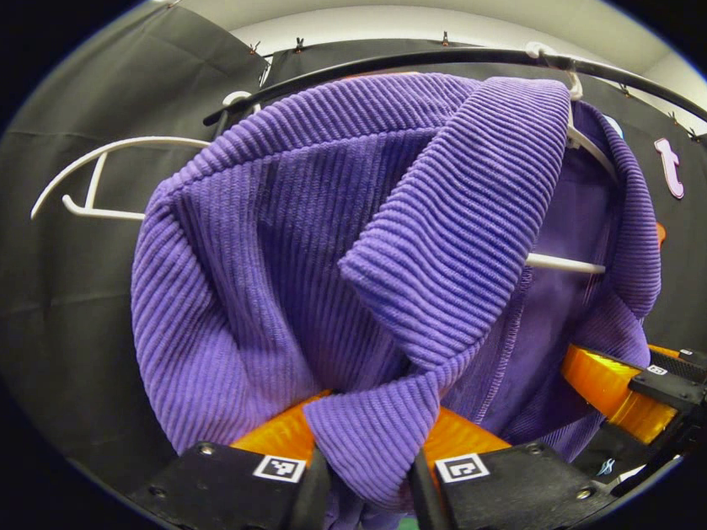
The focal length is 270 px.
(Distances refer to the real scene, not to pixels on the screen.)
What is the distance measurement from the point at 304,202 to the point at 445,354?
0.08 metres

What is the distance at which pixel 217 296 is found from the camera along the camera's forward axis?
0.336 ft

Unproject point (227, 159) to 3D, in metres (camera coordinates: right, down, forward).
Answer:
(-0.047, -0.044, 0.085)

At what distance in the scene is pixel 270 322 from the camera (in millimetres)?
103

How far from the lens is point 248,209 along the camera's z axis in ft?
0.31

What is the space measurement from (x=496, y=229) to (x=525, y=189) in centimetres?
1.9

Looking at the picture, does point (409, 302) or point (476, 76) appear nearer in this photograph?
point (409, 302)

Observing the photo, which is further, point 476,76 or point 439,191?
point 476,76

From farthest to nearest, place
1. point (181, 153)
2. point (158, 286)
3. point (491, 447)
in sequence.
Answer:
point (181, 153)
point (158, 286)
point (491, 447)

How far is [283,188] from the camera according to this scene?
93 mm

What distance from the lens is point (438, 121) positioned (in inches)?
3.37

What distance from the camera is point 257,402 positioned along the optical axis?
4.06 inches

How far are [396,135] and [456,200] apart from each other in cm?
3.7

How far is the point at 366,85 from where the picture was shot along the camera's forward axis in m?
0.08

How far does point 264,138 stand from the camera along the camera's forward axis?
0.279 feet

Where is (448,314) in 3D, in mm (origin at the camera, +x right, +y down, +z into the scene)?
(29, 17, 77)

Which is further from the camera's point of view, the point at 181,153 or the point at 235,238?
the point at 181,153

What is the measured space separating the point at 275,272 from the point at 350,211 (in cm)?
4.1

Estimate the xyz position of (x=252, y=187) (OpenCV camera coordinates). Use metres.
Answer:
(-0.038, -0.032, 0.091)

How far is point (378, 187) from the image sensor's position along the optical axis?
95 millimetres

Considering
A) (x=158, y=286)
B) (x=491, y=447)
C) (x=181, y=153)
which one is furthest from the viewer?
(x=181, y=153)

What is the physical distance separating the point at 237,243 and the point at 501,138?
0.10 m

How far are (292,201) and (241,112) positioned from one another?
26.9 cm
